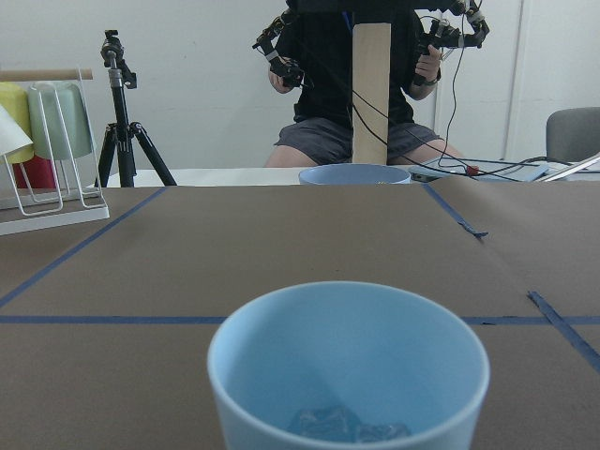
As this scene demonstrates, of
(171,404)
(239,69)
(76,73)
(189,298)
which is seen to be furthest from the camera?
(239,69)

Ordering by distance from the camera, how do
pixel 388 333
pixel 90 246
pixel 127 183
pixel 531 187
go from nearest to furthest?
pixel 388 333 → pixel 90 246 → pixel 531 187 → pixel 127 183

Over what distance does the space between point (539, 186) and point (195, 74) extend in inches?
83.81

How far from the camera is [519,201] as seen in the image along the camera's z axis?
0.56m

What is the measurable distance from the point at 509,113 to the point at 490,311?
2480 mm

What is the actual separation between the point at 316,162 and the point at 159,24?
145.5 cm

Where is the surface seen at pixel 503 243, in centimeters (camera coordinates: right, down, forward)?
(19.9, 1.5, 42.7)

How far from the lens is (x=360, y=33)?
114.7cm

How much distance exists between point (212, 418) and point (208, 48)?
2419 millimetres

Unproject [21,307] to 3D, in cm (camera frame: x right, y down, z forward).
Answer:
(-21.1, 6.0, 32.8)

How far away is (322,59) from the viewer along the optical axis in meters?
1.44

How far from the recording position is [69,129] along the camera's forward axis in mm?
530

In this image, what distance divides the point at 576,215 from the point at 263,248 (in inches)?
14.34

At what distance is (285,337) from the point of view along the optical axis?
0.507 feet

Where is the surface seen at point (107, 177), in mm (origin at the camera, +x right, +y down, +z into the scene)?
(-386, -100, 871)

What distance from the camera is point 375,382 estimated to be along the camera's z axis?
160mm

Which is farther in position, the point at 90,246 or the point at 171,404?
the point at 90,246

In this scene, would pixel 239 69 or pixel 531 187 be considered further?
pixel 239 69

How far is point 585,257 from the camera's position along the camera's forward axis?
39.0 centimetres

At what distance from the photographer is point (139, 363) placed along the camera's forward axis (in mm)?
259

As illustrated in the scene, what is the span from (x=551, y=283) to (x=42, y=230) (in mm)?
519

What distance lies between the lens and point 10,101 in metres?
0.50

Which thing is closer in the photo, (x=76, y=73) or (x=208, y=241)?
(x=208, y=241)
